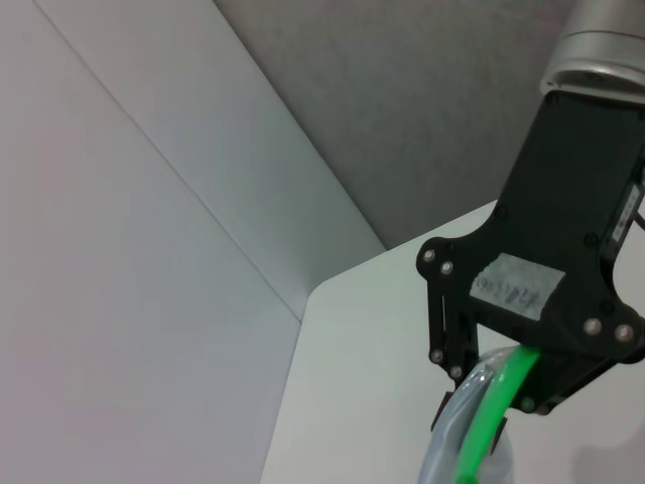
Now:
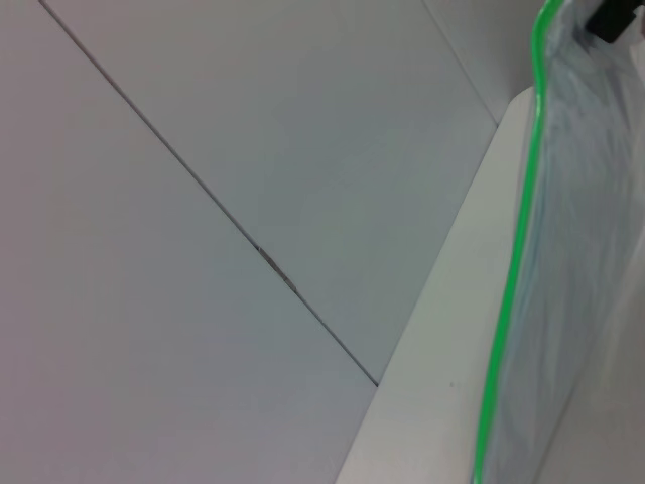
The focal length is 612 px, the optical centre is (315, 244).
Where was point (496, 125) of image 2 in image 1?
[298, 320]
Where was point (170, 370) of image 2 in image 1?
out of view
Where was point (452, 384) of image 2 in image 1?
out of view
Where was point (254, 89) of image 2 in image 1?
[16, 347]
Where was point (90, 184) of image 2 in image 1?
out of view
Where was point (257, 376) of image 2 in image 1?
out of view
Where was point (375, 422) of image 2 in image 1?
out of view
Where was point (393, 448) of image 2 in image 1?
out of view
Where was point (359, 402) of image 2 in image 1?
out of view
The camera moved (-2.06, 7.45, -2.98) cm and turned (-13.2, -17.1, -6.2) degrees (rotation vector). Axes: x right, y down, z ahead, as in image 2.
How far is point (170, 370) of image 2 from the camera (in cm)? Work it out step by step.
Match in image 1: out of view, so can't triangulate
Depth by eye: about 38.8 cm
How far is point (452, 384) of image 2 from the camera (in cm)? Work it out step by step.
Match in image 1: out of view, so can't triangulate
Depth by eye: about 46.6 cm
